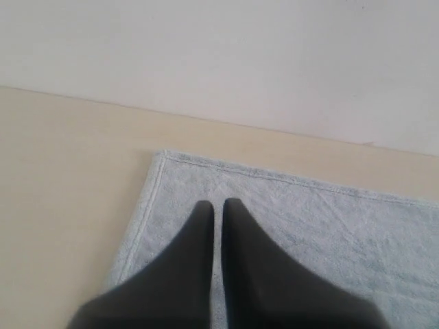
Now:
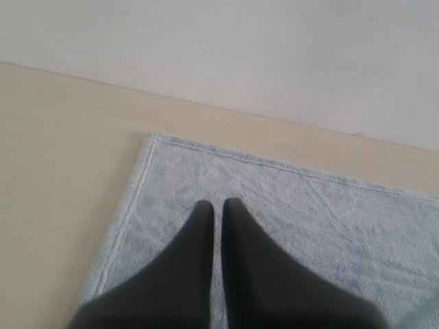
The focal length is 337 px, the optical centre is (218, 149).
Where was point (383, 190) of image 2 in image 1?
[396, 200]
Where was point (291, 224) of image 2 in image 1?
[302, 239]
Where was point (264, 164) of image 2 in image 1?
[273, 178]
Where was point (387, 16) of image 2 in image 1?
[391, 26]
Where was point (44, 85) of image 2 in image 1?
[55, 108]
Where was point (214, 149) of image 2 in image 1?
[222, 165]
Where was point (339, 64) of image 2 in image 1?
[345, 75]
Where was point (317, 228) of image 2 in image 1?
[330, 242]
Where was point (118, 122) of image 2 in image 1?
[127, 142]
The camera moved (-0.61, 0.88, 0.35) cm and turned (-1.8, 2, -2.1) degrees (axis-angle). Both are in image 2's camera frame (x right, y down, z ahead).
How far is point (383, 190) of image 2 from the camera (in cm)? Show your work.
In image 1: (396, 200)
Lens distortion: small
With the camera's turn undone = (396, 200) rotated by (1.8, -2, 2.1) degrees = (379, 195)
Shift in y = 195 − 190 = 5 px, too small to triangulate
Estimated depth ≈ 60.6 cm
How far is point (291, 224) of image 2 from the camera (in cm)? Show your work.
In image 1: (302, 239)
Lens distortion: small
With the camera's turn undone = (302, 239) rotated by (1.8, -2, 2.1) degrees = (286, 230)
Shift in y = 230 − 224 = 6 px, too small to triangulate
Estimated depth ≈ 49.8 cm
